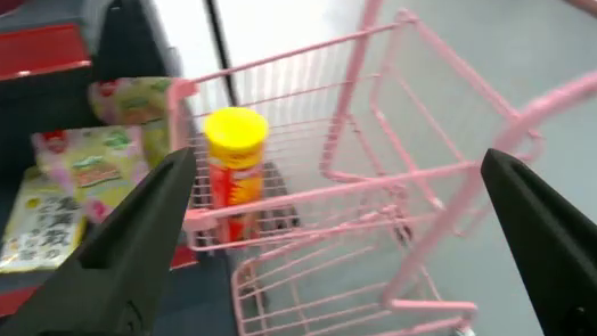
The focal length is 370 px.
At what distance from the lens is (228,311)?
988 millimetres

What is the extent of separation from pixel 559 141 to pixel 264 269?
1378 mm

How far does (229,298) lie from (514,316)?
84.7 cm

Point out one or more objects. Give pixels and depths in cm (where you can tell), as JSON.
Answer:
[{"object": "red can", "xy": [235, 173], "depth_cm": 43.5}, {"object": "cart", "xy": [447, 185]}]

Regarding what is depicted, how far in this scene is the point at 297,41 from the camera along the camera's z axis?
2.211 m

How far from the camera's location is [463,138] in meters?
1.625

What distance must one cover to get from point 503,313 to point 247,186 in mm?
1031

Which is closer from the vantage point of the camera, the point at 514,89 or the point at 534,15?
the point at 514,89

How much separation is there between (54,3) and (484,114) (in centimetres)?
174.1

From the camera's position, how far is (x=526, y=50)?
2149 millimetres

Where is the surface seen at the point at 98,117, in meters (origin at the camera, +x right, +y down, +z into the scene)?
(-0.406, -0.102, 0.774)

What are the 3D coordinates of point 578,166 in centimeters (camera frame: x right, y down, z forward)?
(114.3, -0.4, 149.5)

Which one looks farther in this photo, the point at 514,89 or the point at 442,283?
the point at 514,89

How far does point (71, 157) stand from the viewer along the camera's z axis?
2.010 ft

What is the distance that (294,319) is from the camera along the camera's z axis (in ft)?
3.430

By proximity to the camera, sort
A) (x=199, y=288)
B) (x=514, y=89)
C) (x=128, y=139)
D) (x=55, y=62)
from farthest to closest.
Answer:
(x=514, y=89), (x=199, y=288), (x=128, y=139), (x=55, y=62)

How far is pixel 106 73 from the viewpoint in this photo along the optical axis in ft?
2.367

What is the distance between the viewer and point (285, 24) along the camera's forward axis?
7.723ft
